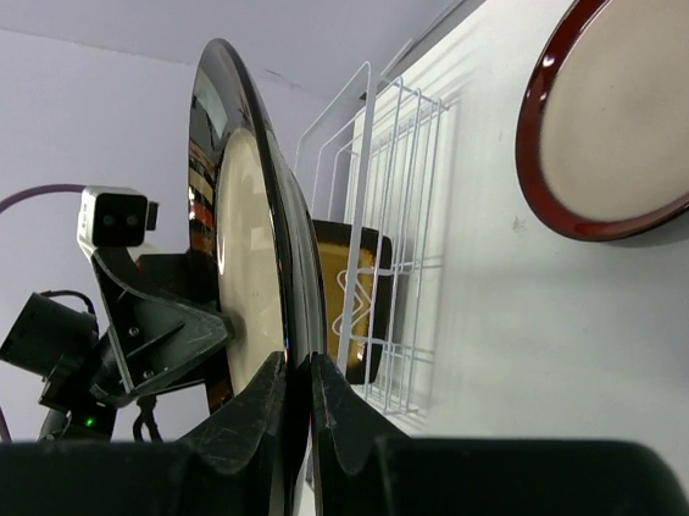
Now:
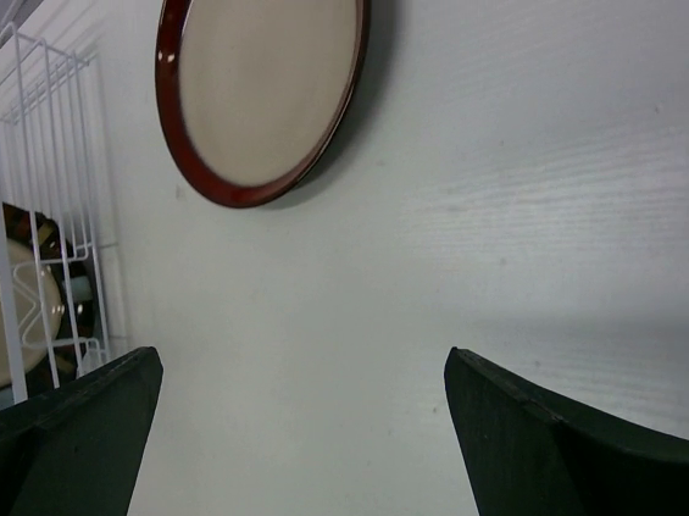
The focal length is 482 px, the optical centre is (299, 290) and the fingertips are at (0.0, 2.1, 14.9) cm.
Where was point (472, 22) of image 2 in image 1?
out of view
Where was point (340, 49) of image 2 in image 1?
out of view
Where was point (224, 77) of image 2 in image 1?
[596, 114]
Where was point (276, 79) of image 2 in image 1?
[661, 115]
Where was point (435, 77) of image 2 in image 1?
out of view
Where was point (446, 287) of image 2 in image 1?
out of view
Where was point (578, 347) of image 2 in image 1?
out of view
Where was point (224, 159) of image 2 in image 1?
[577, 193]
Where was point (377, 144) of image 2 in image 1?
out of view
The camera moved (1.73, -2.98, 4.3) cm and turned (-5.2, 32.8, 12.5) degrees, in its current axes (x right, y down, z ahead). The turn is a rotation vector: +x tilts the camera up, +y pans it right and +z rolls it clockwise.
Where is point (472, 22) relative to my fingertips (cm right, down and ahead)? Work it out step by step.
In image 1: out of view, so can't triangulate
Depth by eye ≈ 22.8 cm
Right of the camera ≈ 8.3 cm
Down from the camera ≈ -12.9 cm
Offset = (right, down, depth) - fingertips = (8.3, -12.9, 22.8) - (0.0, 2.1, 14.9) = (8.3, -15.0, 7.9) cm
Between the fingers? no
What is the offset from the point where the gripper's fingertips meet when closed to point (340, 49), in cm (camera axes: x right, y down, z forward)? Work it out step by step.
In image 1: out of view, so can't triangulate
Depth by eye ≈ 27.0 cm
Right of the camera ≈ 2.3 cm
Down from the camera ≈ -13.7 cm
Offset = (right, down, depth) - fingertips = (2.3, -13.7, 27.0) - (0.0, 2.1, 14.9) = (2.3, -15.8, 12.1) cm
Between the fingers? no
